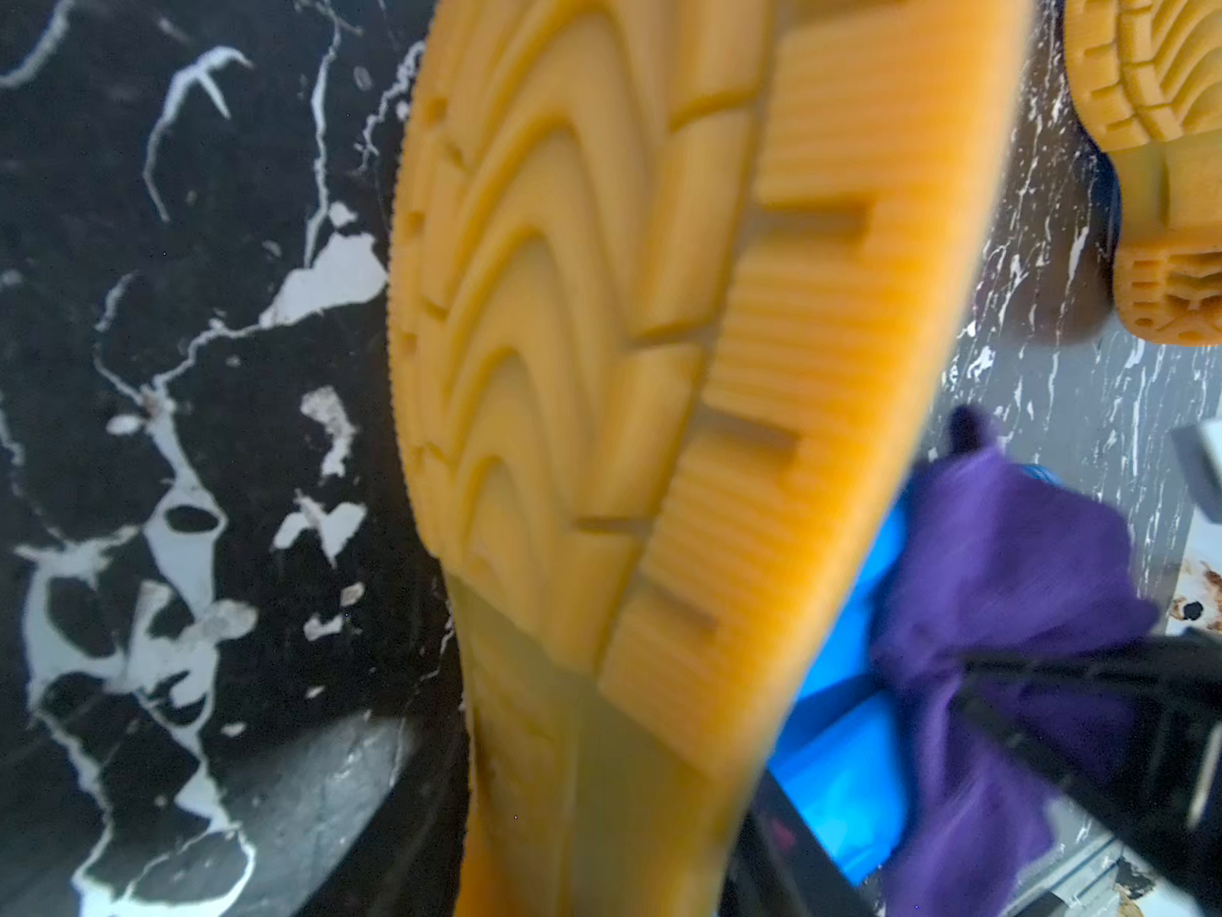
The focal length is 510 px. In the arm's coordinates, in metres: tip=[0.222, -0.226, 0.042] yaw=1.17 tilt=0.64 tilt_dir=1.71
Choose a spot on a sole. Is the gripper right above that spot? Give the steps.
Sole: at (1145, 52)
Where the gripper would land: (515, 658)
Error right in the image ~ 0.267 m
Error up in the image ~ 0.178 m
Image right, in the arm's axes = (cos(yaw), sin(yaw)) = (cos(1.17), sin(1.17)) = (0.390, 0.921)
Image up, in the arm's axes = (-sin(yaw), cos(yaw)) = (-0.921, 0.390)
Move = error right * image right + error up * image up = 0.267 * (0.390, 0.921) + 0.178 * (-0.921, 0.390) = (-0.060, 0.315) m
Target = tip + move = (0.222, -0.226) + (-0.060, 0.315) = (0.162, 0.089) m
Distance to move = sqrt((-0.060)**2 + 0.315**2) = 0.321 m
Lined up (within 0.02 m)? 0.321 >= 0.02, so no
